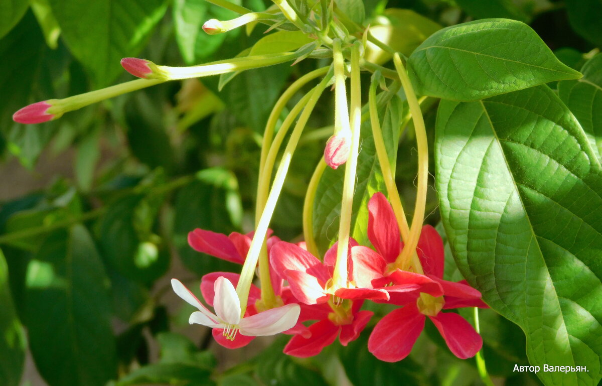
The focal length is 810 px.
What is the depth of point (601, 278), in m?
0.231
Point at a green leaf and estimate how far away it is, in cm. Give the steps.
Location: (483, 60)
Opposite edges: (407, 66), (577, 72)
Span in the image = sqrt((577 - 407)**2 + (72 - 66)**2) = 170 px
Physical span ~ 4.8 cm
Distance = focal length * physical span / span in the image = 810 * 4.8 / 170 = 22.9 cm
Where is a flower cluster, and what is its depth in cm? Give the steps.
Location: (338, 301)
Opposite edges: (174, 289), (485, 306)
Span in the image = sqrt((485 - 174)**2 + (306 - 289)**2) = 311 px
Physical span ~ 8.6 cm
Distance = focal length * physical span / span in the image = 810 * 8.6 / 311 = 22.4 cm
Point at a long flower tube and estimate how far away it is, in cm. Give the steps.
Location: (348, 177)
Opposite edges: (337, 288), (359, 47)
Span in the image = sqrt((359 - 337)**2 + (288 - 47)**2) = 242 px
Physical span ~ 6.4 cm
Distance = focal length * physical span / span in the image = 810 * 6.4 / 242 = 21.4 cm
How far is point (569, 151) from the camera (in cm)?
23.7
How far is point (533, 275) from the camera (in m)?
0.232
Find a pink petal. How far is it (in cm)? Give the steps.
Location: (383, 228)
Opposite edges: (375, 193), (391, 262)
Span in the image = sqrt((391 - 375)**2 + (262 - 193)**2) = 71 px
Physical span ~ 2.0 cm
Distance = focal length * physical span / span in the image = 810 * 2.0 / 71 = 22.8 cm
